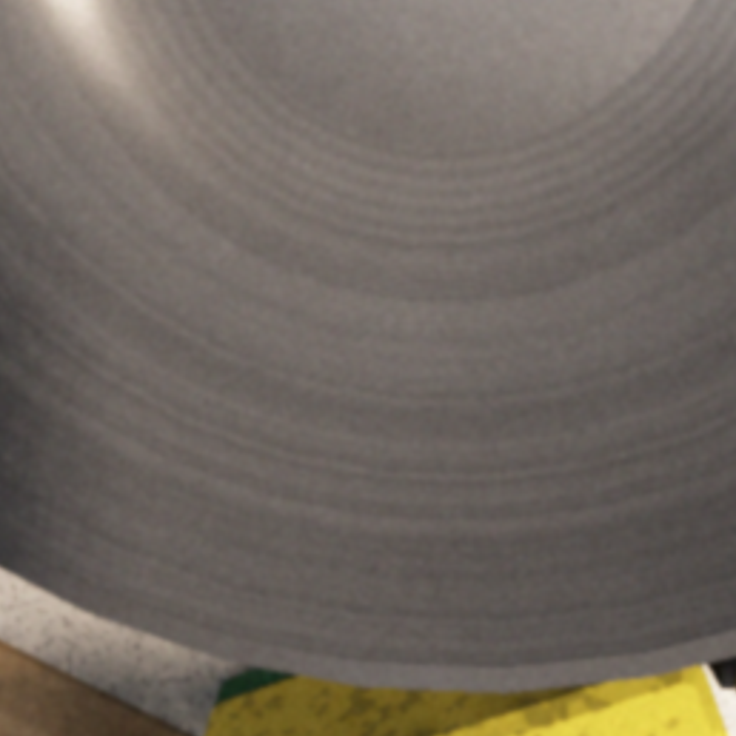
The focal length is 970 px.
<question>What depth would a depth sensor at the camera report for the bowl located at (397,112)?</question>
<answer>About 130 mm from the camera.</answer>
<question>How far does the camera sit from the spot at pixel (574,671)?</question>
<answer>Depth: 97 mm.</answer>
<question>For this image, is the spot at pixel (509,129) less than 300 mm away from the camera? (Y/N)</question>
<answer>Y</answer>
